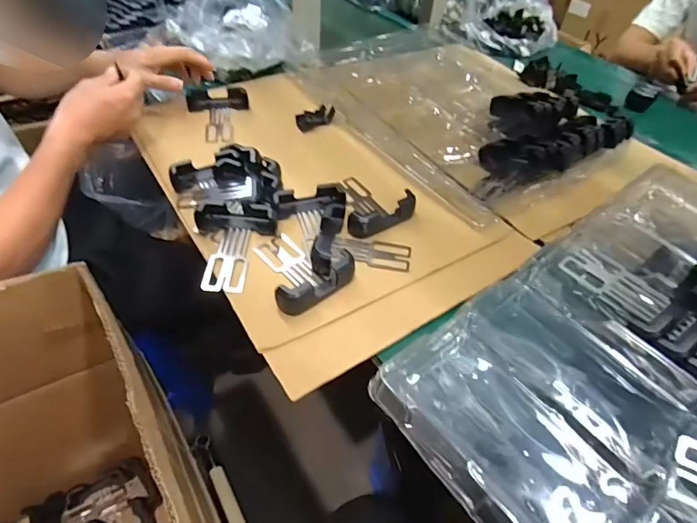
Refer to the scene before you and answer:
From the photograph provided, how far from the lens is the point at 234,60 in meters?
0.785

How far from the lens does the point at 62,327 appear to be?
0.515m

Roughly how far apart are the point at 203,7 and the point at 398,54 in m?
0.379

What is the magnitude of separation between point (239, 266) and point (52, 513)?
0.573 metres

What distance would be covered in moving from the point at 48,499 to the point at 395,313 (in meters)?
0.671

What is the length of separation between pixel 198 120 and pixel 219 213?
9.86 inches

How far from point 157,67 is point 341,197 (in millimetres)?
385

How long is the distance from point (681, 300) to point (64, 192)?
0.689 meters

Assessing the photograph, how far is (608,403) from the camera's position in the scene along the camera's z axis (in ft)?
1.190

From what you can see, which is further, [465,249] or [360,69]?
[360,69]

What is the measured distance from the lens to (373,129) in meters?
0.698

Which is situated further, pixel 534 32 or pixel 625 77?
pixel 625 77

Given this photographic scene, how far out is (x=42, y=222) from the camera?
0.520m

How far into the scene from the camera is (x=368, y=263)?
52.5cm

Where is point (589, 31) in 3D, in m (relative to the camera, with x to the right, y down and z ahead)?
(1.121, -1.065, 2.005)

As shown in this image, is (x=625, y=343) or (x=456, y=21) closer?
(x=625, y=343)

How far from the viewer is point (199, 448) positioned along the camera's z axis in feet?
2.860

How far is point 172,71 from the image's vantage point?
0.733 metres

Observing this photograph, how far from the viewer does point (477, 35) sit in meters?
0.961

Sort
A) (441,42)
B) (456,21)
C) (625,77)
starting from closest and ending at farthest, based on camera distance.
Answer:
(441,42) → (456,21) → (625,77)

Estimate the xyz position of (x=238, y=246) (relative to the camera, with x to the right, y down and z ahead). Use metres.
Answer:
(-0.133, -0.018, 0.529)

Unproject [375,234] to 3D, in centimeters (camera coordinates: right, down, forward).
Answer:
(3.5, -3.4, 55.2)

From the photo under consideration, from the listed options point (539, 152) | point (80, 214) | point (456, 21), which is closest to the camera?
point (539, 152)
